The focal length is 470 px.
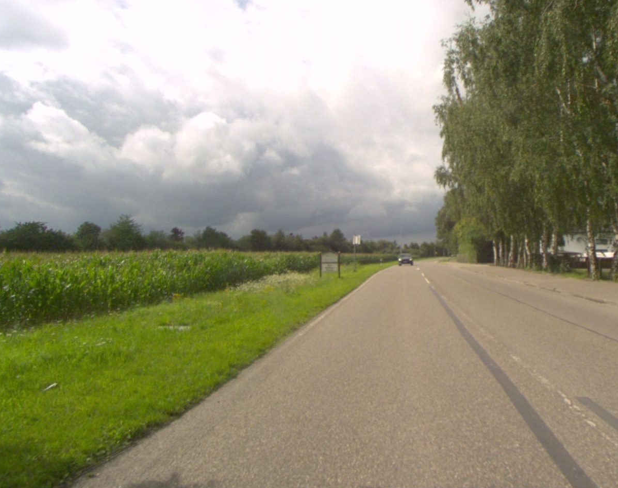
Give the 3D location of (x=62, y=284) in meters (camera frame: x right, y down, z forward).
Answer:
(-6.23, 1.09, 13.65)

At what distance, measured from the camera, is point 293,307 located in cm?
1388

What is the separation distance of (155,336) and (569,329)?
26.5ft

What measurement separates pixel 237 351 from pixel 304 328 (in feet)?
9.50

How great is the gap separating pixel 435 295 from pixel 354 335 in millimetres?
8262

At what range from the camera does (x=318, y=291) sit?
786 inches

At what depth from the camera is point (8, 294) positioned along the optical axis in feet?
39.5

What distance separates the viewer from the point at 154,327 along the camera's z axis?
427 inches

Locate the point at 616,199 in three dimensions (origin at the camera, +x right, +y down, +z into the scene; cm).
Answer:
(984, -142, 1350)

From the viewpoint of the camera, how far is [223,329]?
412 inches

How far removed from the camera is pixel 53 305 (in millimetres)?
13285

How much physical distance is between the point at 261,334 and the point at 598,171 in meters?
12.0

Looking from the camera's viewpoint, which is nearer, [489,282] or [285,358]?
[285,358]

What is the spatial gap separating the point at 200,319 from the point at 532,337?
772cm

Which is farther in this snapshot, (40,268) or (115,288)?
(115,288)

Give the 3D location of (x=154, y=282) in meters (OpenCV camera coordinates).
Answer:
(-5.08, 1.36, 17.41)

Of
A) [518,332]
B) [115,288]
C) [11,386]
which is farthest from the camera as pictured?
[115,288]

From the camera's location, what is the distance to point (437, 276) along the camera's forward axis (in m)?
27.2

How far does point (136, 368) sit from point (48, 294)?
7291mm

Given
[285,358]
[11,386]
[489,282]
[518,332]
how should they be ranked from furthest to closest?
1. [489,282]
2. [518,332]
3. [285,358]
4. [11,386]

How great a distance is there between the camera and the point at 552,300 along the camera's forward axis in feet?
43.7

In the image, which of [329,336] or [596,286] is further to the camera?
[596,286]

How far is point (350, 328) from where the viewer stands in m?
10.3
